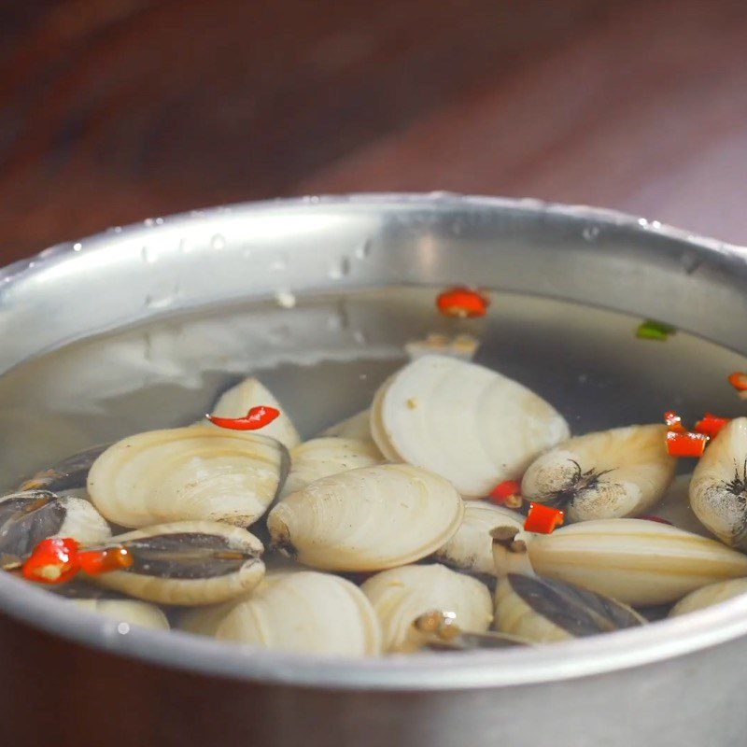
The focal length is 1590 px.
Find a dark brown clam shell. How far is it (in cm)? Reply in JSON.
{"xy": [573, 606], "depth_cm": 37.1}
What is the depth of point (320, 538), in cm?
39.6
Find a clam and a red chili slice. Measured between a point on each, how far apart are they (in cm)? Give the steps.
Clam: at (187, 477), depth ≈ 42.5 cm
Red chili slice: at (247, 419), depth ≈ 46.7 cm
Offset in the image plane ≈ 1.9 cm
Depth offset = 46.7 - 42.5 = 4.2 cm
Straight-line distance = √(offset in the image plane² + depth offset²) = √(1.9² + 4.2²) = 4.6 cm
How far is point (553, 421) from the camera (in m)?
0.466
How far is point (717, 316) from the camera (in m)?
0.511
